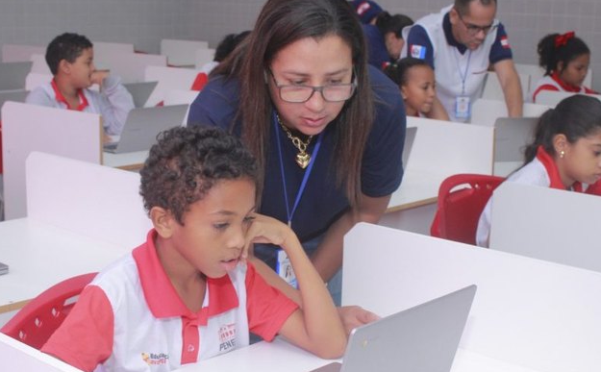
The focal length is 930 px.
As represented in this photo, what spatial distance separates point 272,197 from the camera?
2.04m

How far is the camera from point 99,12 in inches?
324

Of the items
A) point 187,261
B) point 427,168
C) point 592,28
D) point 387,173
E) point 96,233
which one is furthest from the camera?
point 592,28

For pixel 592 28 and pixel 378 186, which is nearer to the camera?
pixel 378 186

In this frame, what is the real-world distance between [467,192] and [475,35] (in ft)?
4.53

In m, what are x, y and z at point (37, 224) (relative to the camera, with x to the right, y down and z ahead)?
(-0.80, 0.12, 2.81)

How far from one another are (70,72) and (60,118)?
71cm

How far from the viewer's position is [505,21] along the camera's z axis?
23.3 feet

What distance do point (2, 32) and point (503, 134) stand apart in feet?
15.9

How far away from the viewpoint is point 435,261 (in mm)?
1917

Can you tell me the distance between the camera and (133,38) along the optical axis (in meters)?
8.52

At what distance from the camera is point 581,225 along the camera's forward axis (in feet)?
7.63

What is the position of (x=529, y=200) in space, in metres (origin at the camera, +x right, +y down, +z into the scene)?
(0.60, 0.04, 2.43)

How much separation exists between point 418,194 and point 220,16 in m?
5.64

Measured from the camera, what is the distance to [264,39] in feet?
5.91

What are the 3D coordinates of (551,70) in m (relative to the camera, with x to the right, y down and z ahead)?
(1.52, -0.70, 5.65)

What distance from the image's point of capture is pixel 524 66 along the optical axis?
6653 mm

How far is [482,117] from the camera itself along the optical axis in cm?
476

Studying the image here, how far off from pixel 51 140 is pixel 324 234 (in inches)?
85.2

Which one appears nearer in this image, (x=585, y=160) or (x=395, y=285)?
(x=395, y=285)

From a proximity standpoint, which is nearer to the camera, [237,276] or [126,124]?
[237,276]

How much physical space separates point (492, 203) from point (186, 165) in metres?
1.09

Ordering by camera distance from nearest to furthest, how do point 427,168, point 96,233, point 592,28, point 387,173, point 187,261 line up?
1. point 187,261
2. point 387,173
3. point 96,233
4. point 427,168
5. point 592,28
